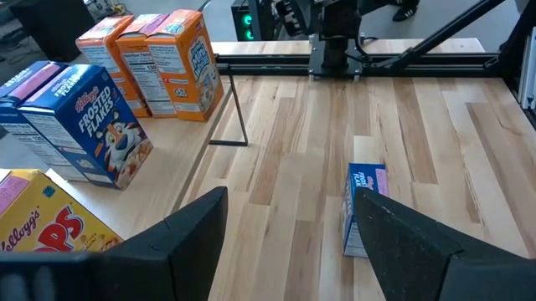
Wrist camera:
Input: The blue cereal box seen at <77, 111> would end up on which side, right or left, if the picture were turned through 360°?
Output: left
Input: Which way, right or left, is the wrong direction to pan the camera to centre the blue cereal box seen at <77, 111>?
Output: right
